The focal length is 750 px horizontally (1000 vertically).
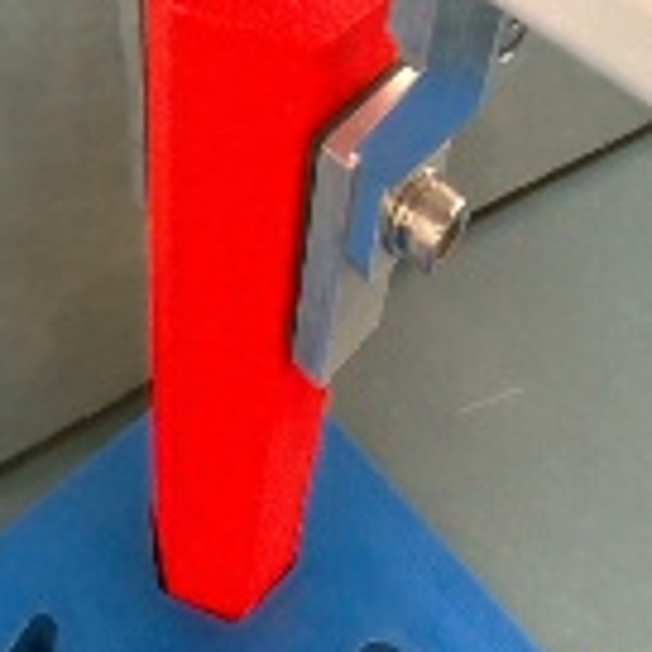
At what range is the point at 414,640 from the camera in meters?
0.20

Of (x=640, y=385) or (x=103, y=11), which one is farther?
(x=640, y=385)

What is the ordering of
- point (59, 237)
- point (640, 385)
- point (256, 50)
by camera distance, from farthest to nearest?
point (640, 385), point (59, 237), point (256, 50)

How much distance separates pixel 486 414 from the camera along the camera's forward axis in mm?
312

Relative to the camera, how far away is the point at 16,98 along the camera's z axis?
10.66 inches

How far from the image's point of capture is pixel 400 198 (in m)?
0.12

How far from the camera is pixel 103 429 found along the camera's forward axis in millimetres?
290

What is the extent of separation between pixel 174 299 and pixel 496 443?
0.631ft

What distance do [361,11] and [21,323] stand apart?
20.1cm

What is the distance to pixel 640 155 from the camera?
0.41m

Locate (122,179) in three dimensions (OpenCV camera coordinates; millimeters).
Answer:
(-80, -43, 290)

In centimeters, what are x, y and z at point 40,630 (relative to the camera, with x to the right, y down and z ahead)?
(-7.9, 6.4, 19.7)

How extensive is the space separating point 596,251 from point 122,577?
25.7 centimetres

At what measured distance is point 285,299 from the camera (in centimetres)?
13.5

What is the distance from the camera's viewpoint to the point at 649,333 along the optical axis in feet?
1.13

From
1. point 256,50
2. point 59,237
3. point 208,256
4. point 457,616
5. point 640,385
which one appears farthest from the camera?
point 640,385

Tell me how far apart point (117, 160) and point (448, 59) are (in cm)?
21.2

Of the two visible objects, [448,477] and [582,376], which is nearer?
[448,477]

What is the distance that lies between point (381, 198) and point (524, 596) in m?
0.19

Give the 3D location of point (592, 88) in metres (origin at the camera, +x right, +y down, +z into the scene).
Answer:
(0.128, -0.086, 0.400)

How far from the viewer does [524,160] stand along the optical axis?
383mm

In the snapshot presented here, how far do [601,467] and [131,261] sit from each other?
190mm

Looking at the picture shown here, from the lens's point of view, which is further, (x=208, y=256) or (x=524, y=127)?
(x=524, y=127)
